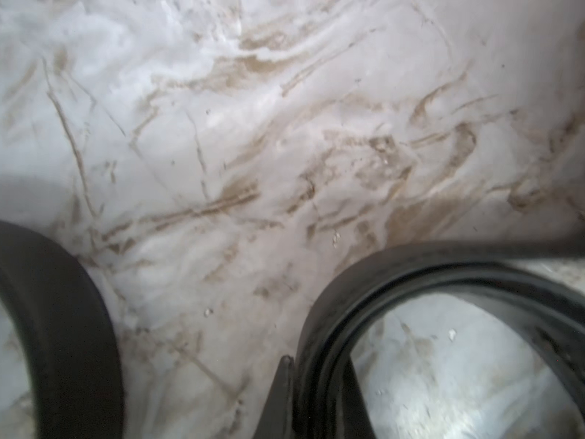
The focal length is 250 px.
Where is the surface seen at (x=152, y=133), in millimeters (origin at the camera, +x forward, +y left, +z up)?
(118, 65, 37)

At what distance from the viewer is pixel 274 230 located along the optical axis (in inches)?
4.16

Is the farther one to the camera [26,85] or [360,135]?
[26,85]

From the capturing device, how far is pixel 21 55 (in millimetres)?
132

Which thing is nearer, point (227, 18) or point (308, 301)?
point (308, 301)

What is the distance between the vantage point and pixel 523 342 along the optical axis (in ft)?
0.291

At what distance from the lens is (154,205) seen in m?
0.113

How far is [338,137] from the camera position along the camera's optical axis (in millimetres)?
109

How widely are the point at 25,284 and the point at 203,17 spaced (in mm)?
130

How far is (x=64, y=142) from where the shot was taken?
12.2 cm

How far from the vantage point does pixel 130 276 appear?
109 millimetres

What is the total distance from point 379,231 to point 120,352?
0.389ft

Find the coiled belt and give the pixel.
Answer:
(320, 323)

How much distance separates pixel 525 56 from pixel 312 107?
0.311ft

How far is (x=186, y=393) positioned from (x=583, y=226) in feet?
0.558

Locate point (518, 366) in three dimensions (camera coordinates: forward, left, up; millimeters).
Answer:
(88, -86, -52)

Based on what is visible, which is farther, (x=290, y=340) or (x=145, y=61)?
(x=145, y=61)

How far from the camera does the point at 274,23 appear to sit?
0.396 ft
